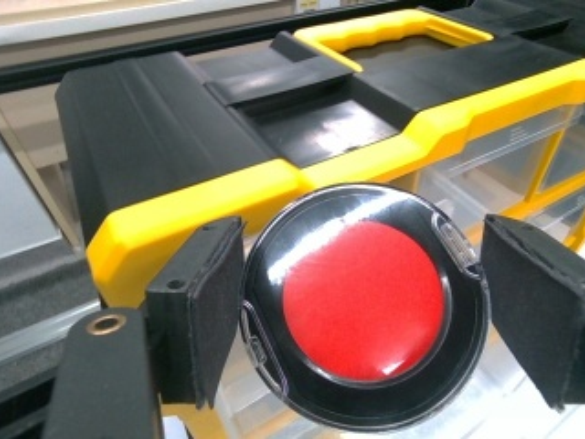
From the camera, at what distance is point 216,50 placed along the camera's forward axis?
34.52 inches

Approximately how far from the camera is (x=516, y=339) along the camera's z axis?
0.082 meters

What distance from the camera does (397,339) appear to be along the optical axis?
0.079 meters

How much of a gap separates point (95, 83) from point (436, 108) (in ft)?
0.543

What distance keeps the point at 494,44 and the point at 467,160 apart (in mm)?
98

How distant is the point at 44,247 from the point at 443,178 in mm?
1528

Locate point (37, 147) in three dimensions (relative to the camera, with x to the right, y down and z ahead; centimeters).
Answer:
(-74.6, -21.2, 121.3)

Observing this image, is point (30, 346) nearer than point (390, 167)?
No

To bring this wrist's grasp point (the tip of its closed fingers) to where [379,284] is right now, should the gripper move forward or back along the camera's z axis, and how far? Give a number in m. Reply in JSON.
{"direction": "back", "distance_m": 0.030}

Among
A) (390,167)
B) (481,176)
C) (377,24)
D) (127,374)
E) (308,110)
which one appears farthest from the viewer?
(377,24)

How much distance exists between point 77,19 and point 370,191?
4.047ft

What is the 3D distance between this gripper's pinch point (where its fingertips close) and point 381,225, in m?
0.026

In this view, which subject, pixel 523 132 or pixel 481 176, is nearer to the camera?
pixel 523 132

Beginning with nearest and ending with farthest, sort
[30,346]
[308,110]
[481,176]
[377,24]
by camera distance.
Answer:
[308,110] < [481,176] < [377,24] < [30,346]

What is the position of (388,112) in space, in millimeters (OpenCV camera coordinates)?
(45, -50, 182)

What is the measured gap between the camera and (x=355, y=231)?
8.7 cm

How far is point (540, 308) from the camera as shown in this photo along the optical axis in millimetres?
73

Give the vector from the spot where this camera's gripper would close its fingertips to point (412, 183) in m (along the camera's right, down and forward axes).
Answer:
(0.036, -0.024, 0.063)

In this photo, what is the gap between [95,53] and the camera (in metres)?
0.858

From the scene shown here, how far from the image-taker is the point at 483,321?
80mm

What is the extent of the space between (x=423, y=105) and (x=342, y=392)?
5.49 inches

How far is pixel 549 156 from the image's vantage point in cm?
24.8

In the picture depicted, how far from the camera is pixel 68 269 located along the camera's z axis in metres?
1.381

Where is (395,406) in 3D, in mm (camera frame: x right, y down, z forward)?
(20, 36, 75)

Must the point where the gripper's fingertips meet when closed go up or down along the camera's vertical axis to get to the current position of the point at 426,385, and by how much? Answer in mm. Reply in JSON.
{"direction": "down", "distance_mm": 25}
